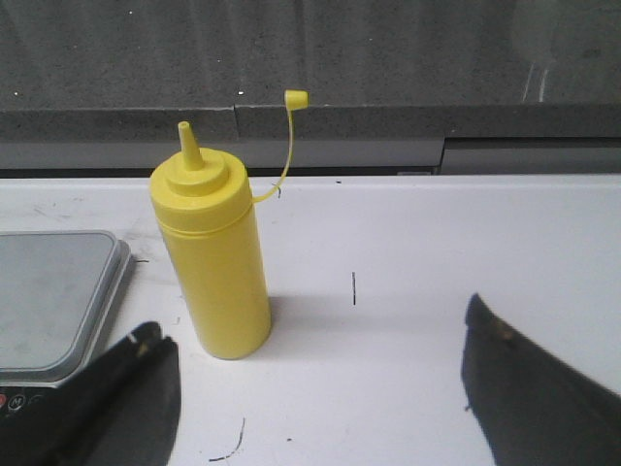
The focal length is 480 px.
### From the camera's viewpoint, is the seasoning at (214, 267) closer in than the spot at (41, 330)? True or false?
True

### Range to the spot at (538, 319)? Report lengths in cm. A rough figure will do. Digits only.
41

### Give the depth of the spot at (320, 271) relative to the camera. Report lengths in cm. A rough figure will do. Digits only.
46

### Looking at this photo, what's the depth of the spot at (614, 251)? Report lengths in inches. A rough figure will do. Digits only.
18

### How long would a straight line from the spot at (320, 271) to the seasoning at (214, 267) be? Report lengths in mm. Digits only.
163

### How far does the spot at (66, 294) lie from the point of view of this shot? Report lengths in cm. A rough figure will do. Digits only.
40

